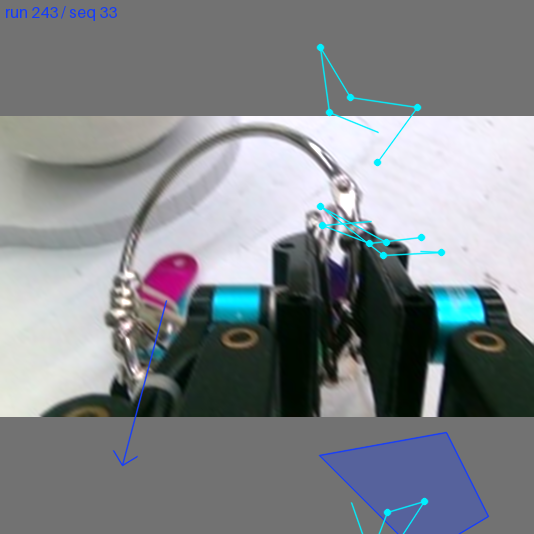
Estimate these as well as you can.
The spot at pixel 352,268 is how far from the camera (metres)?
0.106
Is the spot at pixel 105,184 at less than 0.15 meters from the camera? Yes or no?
no
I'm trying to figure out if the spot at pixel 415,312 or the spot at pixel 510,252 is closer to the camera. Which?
spot at pixel 415,312
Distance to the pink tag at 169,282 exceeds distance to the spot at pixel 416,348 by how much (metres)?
0.131
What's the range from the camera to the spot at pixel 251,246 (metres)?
0.223
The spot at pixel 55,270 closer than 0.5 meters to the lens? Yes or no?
yes
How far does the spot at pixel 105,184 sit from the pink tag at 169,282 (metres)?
0.070
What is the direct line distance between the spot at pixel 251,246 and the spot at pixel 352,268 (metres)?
0.122
